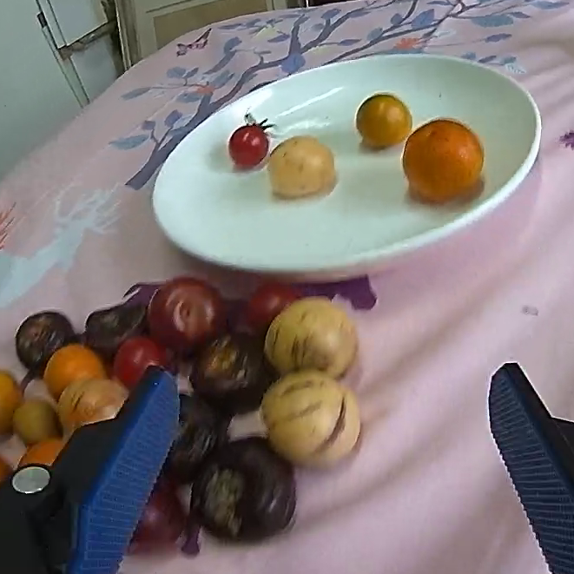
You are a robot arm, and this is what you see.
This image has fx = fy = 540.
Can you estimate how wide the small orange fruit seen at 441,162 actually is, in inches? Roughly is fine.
2
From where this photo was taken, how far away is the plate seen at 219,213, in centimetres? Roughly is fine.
35
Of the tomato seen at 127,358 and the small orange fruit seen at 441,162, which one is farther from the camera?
small orange fruit
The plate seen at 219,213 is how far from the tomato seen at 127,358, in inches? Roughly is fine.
5
